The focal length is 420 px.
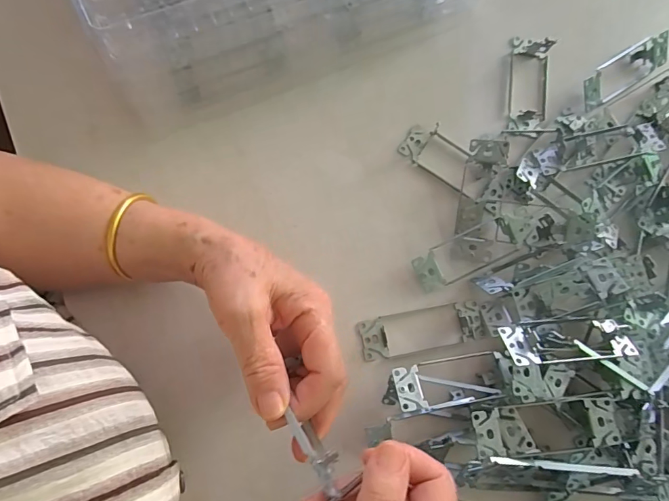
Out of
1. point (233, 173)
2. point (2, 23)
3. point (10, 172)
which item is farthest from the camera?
point (2, 23)

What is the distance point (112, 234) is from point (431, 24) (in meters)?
0.348

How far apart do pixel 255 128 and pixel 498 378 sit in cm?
30.5

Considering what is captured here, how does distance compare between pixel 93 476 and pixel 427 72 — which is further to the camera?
pixel 427 72

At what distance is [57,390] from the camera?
0.199m

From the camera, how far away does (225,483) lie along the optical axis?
1.093 feet

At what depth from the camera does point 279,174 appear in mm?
389

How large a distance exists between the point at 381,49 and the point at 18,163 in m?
0.324

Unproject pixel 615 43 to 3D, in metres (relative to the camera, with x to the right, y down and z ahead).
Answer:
(0.285, -0.210, 0.429)

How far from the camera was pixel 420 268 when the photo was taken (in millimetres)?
362

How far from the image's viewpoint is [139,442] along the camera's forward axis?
0.220 meters

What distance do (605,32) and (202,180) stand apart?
0.425m

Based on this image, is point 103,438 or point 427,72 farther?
point 427,72

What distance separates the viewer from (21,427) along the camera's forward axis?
182 millimetres

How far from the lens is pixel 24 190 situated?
0.973 ft

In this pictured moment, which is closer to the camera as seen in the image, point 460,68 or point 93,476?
point 93,476

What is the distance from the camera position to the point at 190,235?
290 millimetres

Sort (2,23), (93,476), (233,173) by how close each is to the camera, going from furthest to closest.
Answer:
1. (2,23)
2. (233,173)
3. (93,476)

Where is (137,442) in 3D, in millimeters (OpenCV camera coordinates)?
(-102, 100, 219)

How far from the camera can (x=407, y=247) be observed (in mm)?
379

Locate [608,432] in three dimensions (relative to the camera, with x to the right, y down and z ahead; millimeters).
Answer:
(203, 135, 314)

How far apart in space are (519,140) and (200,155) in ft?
0.976
